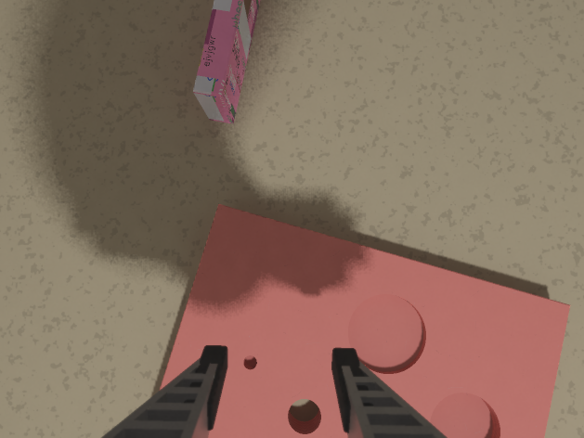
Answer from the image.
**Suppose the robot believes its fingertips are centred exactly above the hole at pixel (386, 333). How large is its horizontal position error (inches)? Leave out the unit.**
2.0

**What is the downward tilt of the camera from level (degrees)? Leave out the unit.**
83

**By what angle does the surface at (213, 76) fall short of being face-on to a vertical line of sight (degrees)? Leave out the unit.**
0

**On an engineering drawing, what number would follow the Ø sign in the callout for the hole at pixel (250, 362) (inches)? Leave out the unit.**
0.3

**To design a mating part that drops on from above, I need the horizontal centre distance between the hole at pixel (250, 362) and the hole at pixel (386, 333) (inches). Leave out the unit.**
2.7

